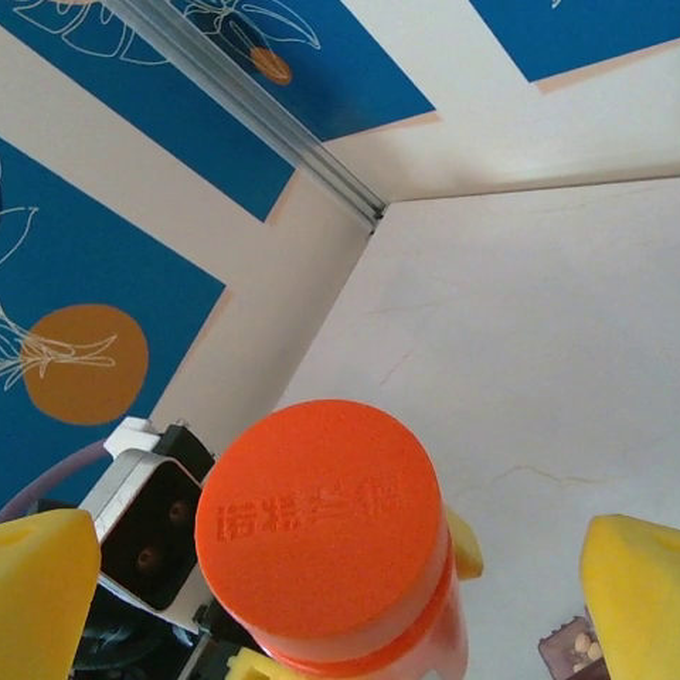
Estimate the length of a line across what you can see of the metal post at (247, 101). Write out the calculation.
Physical size: about 5.6 cm
Opposite edges: (234, 117), (261, 86)
Apparent size = sqrt((261 - 234)^2 + (117 - 86)^2) = 41 px
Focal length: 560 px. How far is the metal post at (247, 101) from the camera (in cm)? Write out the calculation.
Distance = focal length * physical size / apparent size = 560 * 5.6 / 41 = 76.5 cm
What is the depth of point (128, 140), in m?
0.712
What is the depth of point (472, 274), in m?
0.631
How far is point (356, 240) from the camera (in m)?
0.917
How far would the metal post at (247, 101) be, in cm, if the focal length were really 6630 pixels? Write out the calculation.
Distance = focal length * physical size / apparent size = 6630 * 5.6 / 41 = 905.6 cm
